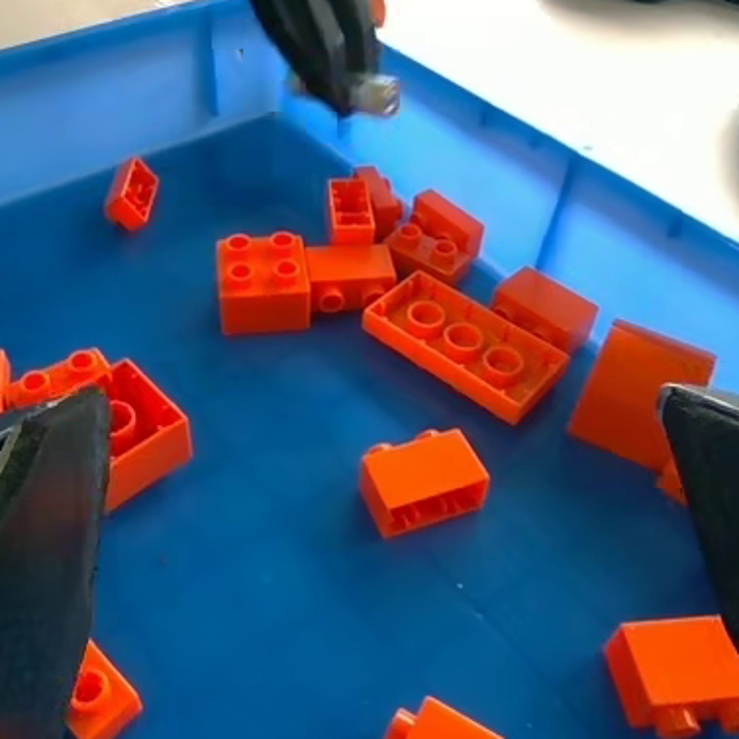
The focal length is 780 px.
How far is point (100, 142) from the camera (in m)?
0.317
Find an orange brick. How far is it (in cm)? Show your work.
Position in the image: (616, 408)
Opposite edges: (614, 454), (666, 337)
Span in pixels = √((666 − 614)² + (454 − 337)²) = 128 px
Actual span ≈ 3.8 cm
Depth = focal length × actual span ÷ span in pixels = 780 × 3.8 ÷ 128 = 23.2 cm
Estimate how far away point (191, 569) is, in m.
0.203
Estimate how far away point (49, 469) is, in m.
0.077
